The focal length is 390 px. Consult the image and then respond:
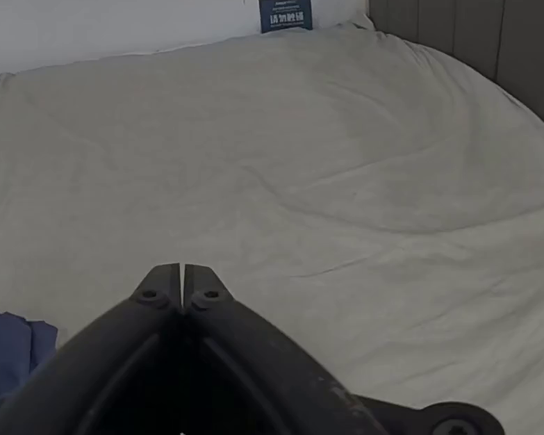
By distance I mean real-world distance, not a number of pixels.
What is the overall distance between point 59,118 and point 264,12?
0.763 m

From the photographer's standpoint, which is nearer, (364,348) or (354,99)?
(364,348)

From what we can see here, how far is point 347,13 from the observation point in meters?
1.214

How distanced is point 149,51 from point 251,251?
0.961 meters

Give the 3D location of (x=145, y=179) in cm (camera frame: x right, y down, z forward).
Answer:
(-18.6, -5.2, 56.5)

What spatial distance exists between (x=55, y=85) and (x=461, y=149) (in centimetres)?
94.2

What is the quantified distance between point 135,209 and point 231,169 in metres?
0.152

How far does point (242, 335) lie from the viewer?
0.082 metres

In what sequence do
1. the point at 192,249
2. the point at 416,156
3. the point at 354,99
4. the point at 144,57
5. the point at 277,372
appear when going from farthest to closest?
the point at 144,57
the point at 354,99
the point at 416,156
the point at 192,249
the point at 277,372

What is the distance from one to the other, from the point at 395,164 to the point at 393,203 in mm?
85

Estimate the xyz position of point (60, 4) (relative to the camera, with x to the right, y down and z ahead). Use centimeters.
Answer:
(-65.8, -64.4, 97.4)

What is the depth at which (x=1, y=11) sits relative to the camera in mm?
931

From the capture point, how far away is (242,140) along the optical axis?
64.0 cm

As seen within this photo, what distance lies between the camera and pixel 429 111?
657 mm

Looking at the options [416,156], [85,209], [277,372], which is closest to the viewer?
[277,372]

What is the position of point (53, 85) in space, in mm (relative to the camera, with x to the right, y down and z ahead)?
(-573, -325, 881)

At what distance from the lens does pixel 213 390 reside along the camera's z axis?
0.280 ft

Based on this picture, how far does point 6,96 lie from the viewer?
833 millimetres

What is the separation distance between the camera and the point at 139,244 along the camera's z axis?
0.466 meters

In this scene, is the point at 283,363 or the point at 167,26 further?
the point at 167,26

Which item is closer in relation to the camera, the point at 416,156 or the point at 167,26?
the point at 416,156

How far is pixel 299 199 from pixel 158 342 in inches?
17.65

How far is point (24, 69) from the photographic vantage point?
1073 millimetres
